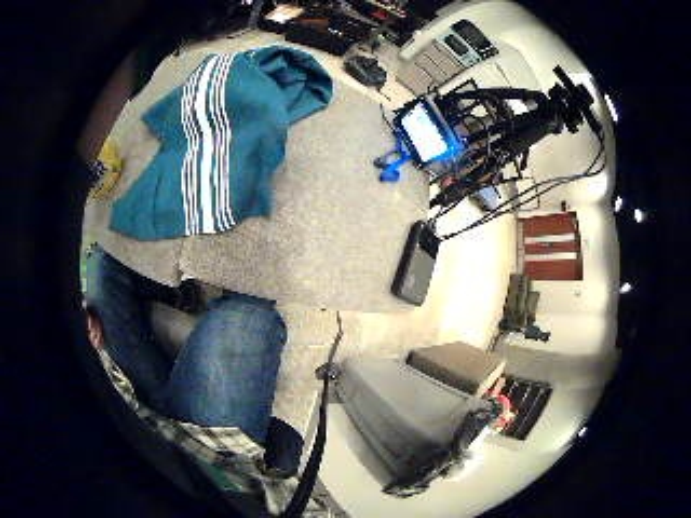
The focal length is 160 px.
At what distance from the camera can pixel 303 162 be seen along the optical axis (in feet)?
0.70

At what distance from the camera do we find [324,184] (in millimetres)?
229

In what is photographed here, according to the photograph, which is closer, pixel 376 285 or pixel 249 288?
pixel 249 288

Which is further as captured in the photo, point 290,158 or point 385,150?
point 385,150

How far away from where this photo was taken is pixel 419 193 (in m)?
0.32

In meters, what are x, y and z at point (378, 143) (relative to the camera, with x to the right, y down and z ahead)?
(0.055, -0.207, 0.279)

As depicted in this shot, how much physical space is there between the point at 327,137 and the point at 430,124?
7.79 inches

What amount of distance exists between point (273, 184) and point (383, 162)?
19.0 centimetres

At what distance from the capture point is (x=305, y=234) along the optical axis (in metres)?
0.21

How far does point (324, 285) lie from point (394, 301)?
129mm

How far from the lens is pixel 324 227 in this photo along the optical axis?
227mm

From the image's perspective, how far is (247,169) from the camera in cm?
15.9

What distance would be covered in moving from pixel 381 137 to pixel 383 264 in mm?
251

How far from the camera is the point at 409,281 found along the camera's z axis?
0.26 metres

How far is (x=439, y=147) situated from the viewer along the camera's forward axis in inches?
10.15

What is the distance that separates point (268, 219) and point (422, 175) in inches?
12.72

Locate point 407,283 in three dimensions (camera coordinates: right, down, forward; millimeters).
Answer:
(91, 56, 253)

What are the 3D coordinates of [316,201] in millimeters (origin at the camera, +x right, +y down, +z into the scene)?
(-48, -68, 223)

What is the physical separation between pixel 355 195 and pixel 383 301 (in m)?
0.18

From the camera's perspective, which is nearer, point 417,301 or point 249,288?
point 249,288

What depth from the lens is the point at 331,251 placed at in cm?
22.9
